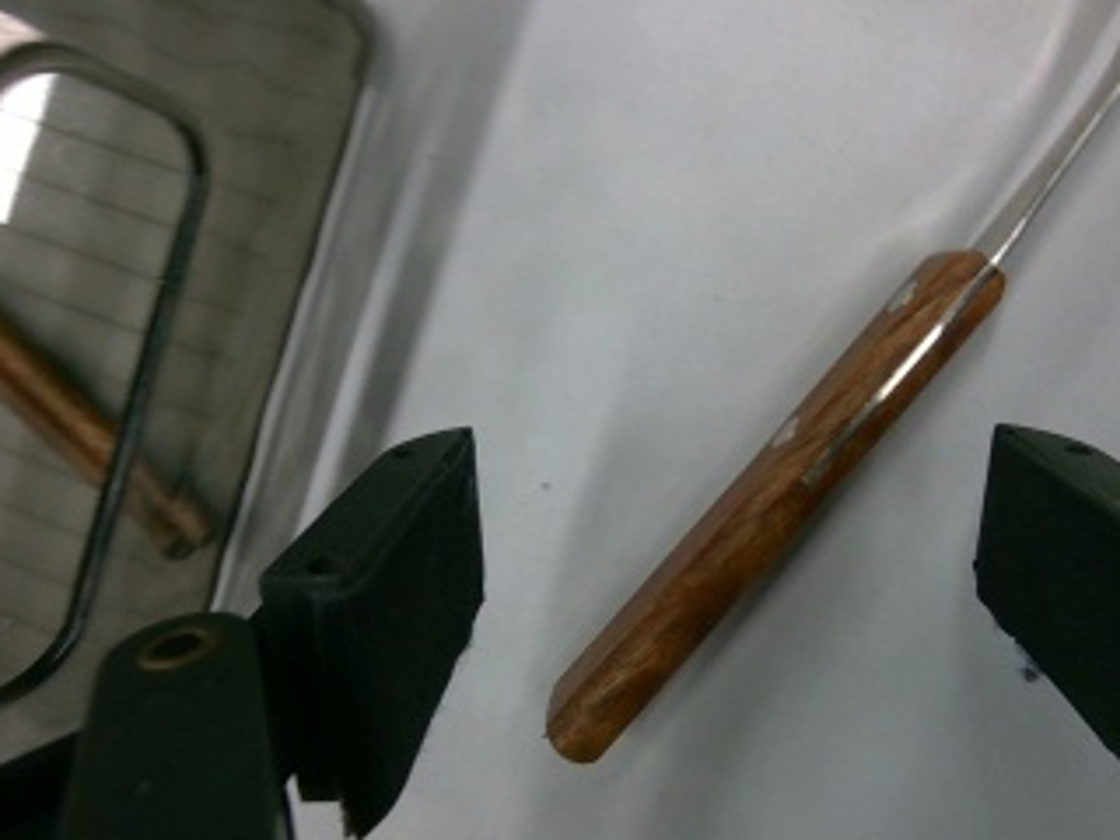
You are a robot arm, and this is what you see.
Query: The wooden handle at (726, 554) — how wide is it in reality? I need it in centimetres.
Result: 1.3 cm
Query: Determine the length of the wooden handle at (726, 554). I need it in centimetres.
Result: 9.9 cm
